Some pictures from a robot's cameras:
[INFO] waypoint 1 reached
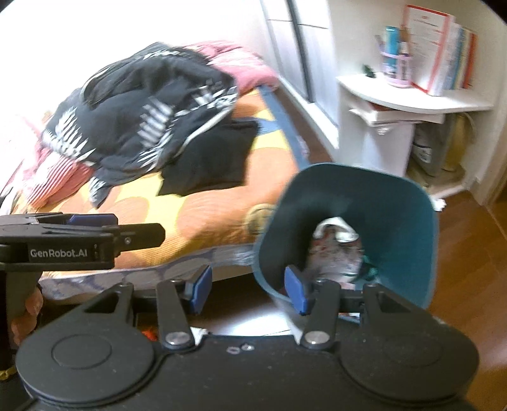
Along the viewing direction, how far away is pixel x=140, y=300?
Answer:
3.3 in
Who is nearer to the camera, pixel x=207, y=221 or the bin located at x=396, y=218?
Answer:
The bin located at x=396, y=218
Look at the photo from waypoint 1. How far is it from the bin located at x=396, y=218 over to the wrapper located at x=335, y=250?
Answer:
5.8 in
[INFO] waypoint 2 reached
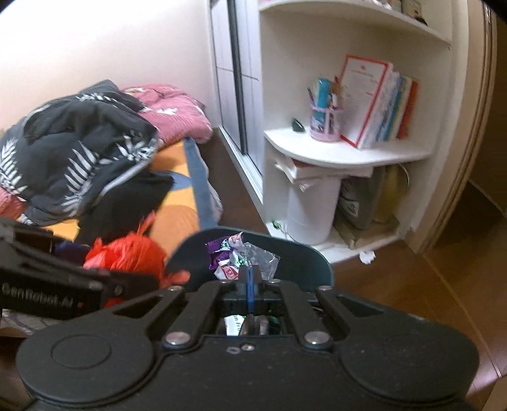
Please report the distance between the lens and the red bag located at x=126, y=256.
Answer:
5.7 in
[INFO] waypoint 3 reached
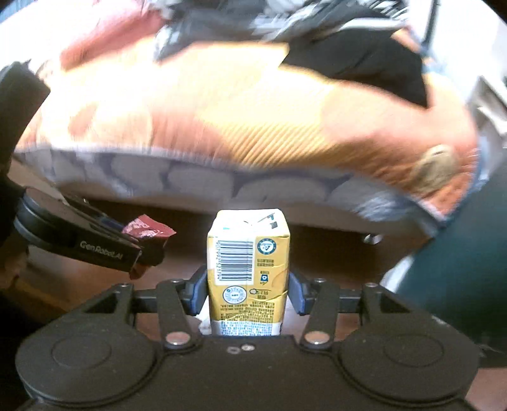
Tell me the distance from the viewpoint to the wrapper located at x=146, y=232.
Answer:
7.6 in
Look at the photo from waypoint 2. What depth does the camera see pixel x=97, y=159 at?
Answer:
21.0 in
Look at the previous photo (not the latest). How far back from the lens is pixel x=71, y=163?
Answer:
20.0 in
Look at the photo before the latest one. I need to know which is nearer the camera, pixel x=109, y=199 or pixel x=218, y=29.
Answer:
Pixel x=109, y=199
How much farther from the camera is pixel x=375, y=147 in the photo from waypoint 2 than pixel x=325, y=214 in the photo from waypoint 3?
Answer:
10.3 in
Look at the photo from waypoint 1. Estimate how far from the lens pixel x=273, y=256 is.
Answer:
13.1 in
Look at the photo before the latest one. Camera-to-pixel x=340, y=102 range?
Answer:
22.7 in
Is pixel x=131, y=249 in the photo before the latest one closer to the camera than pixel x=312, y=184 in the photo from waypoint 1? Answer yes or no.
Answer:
Yes
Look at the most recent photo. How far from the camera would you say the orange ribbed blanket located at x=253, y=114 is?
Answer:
10.2 in
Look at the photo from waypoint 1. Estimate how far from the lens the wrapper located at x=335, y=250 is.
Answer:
18.2 in
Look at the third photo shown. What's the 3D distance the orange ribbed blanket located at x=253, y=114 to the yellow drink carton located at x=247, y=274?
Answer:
8.2 in
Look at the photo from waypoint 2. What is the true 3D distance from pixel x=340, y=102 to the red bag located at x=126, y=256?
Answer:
25.6 in
